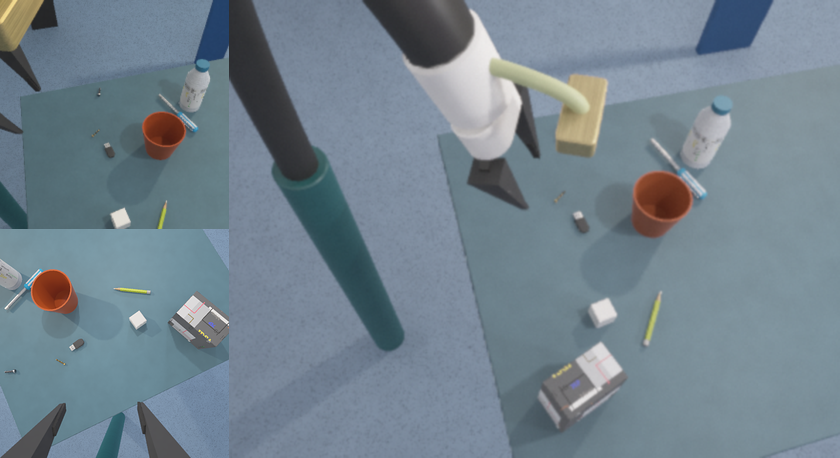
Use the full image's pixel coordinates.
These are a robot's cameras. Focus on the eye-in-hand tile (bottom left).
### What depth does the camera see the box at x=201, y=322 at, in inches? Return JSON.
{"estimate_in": 12.3}

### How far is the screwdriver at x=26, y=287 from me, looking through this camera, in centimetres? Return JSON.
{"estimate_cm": 45.4}

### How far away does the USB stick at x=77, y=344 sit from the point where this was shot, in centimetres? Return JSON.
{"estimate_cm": 43.0}

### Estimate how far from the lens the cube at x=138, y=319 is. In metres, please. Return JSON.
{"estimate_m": 0.394}

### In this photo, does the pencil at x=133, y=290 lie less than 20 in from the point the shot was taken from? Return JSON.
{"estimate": true}

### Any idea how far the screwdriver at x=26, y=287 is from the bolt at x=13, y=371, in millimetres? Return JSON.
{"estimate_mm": 216}

